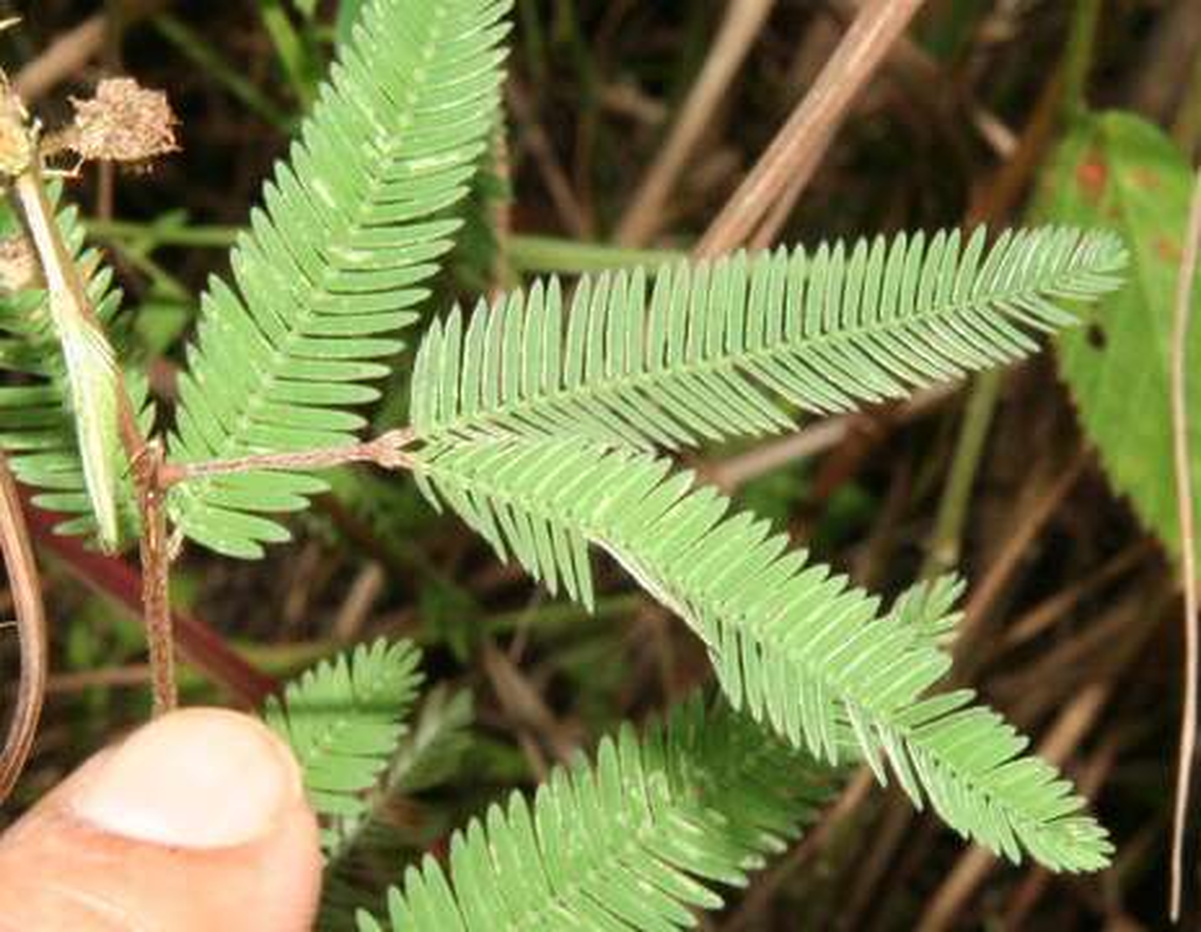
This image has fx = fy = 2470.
1. What's the range from the camera to the green leaflet seen at [749, 337]? Give it in mm.
179 mm.
2. What's the range from the camera to the slender branch seen at [156, 578]? Give it in mm.
170 mm.
3. Any idea how wide the slender branch seen at [156, 578] is? Give it in mm.
2 mm.
4. Distance, the slender branch seen at [156, 578] to the green leaflet seen at [749, 337]? Give it in mm.
45 mm.
5. Do you know how wide the green leaflet seen at [749, 337] is? Give it in mm.
13 mm.
